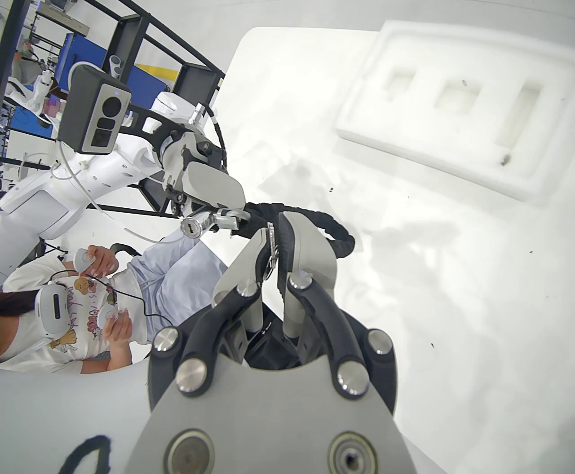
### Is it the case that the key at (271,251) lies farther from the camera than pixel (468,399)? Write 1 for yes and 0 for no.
0

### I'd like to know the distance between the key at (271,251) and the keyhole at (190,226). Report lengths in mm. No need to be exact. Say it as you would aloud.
seventy-nine millimetres

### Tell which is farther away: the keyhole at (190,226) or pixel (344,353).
the keyhole at (190,226)

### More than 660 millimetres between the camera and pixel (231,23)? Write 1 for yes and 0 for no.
1

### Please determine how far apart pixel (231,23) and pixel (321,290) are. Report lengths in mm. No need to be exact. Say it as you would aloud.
two thousand two hundred thirty-four millimetres

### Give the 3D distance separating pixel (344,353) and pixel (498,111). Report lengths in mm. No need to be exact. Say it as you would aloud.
three hundred ninety-six millimetres

